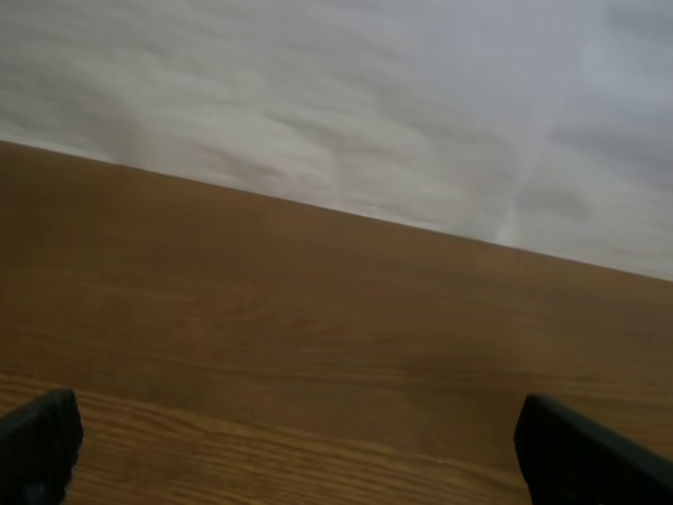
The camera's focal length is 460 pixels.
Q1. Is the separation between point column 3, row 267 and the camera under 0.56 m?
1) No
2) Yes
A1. 2)

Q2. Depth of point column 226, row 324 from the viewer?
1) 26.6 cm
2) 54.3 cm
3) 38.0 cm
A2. 3)

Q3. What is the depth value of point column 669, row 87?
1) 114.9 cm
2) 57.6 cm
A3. 2)

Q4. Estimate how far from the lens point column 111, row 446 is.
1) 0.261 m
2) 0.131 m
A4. 1)

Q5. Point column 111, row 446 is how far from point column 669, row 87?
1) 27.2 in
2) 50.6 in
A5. 1)

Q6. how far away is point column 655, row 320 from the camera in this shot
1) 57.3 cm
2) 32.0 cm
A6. 1)

